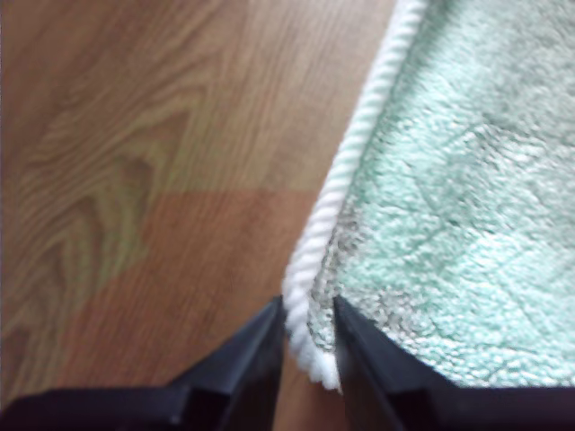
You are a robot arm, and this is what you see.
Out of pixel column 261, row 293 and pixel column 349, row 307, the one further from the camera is pixel column 261, row 293.
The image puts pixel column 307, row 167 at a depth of 7.0 inches.
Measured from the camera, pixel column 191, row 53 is 7.9 inches away.
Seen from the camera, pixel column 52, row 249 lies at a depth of 7.2 inches.
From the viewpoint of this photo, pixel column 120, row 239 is 7.1 inches away.
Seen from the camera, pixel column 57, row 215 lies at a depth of 7.4 inches.
